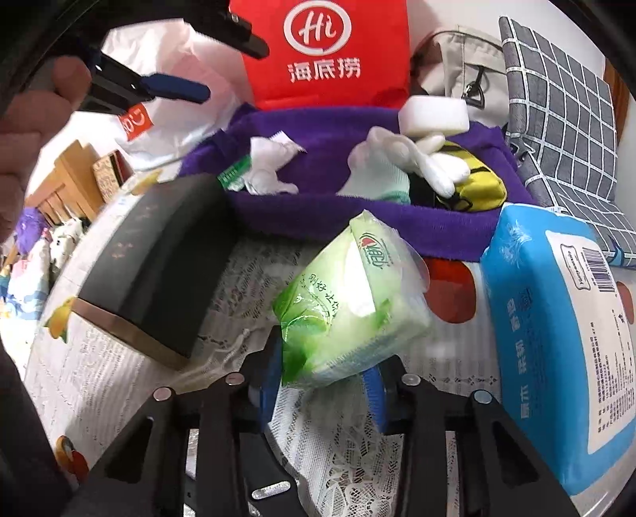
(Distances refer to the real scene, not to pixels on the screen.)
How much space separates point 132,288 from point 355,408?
12.7 cm

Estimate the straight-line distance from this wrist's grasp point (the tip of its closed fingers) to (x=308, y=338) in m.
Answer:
0.03

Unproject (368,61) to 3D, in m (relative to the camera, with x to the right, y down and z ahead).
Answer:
(0.058, -0.261, 0.221)

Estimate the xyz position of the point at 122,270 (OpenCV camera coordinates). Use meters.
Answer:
(-0.107, 0.000, 0.099)

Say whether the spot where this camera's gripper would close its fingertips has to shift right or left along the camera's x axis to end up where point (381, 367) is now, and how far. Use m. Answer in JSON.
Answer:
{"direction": "right", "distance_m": 0.021}

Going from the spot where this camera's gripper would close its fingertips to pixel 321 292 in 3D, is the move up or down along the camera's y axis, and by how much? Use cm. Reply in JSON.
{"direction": "up", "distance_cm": 2.7}

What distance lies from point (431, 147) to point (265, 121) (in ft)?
0.78

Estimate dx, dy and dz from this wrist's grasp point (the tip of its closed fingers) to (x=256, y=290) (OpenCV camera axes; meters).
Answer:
(-0.045, -0.023, 0.030)

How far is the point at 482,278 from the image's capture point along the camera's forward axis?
0.471ft

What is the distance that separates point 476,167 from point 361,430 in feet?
0.71

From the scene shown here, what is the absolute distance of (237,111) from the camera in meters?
0.30

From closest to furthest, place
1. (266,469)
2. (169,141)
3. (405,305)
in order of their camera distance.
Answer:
(405,305) < (266,469) < (169,141)

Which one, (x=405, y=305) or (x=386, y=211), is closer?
(x=405, y=305)

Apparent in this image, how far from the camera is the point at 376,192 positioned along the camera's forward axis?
0.16 meters

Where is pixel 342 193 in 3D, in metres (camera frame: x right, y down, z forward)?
(0.016, -0.063, 0.194)

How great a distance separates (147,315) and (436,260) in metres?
0.18

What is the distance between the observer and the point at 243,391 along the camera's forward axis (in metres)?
0.07

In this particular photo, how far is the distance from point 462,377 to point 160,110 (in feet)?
1.39

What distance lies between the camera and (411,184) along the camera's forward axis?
0.552 ft

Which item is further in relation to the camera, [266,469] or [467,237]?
[467,237]

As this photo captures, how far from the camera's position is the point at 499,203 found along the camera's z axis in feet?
0.51

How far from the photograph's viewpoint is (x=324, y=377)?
9.4 centimetres

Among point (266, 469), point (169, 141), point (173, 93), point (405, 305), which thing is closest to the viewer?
point (405, 305)

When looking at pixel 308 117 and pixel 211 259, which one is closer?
pixel 211 259

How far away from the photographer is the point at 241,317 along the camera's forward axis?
14.8cm

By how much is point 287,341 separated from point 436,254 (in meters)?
0.11

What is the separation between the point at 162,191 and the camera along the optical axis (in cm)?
13.9
